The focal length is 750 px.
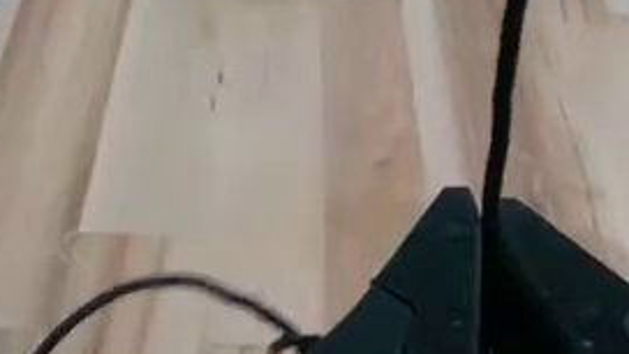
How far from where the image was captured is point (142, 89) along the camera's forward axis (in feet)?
1.04

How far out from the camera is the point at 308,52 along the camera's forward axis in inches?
13.68

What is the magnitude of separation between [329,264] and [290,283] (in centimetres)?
1.7

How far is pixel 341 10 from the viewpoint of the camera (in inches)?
14.57

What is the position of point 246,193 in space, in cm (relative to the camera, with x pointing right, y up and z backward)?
(-2.5, -0.6, -29.6)

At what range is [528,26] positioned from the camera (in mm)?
396

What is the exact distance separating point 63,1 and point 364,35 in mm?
136

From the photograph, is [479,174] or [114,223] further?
[479,174]

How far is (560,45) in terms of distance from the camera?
38.9 centimetres

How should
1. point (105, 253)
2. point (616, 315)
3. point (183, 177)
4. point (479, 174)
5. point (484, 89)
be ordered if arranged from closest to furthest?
point (616, 315), point (105, 253), point (183, 177), point (479, 174), point (484, 89)

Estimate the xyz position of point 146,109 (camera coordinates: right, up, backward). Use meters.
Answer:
(-0.066, 0.027, -0.310)

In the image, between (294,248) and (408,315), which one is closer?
(408,315)

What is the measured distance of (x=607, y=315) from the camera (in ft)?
0.22

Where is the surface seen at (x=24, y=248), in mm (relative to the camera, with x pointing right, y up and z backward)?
(-95, -23, -266)

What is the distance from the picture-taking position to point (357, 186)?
0.31m

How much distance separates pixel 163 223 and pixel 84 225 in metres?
0.03

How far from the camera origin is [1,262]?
10.31 inches

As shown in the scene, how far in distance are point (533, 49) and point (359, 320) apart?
0.34 meters

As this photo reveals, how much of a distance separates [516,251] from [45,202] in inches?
8.88

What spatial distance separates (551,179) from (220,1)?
0.575 feet

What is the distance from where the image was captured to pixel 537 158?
33.6 cm

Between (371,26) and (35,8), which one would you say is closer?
(35,8)

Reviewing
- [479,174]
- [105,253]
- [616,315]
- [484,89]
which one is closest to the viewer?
[616,315]
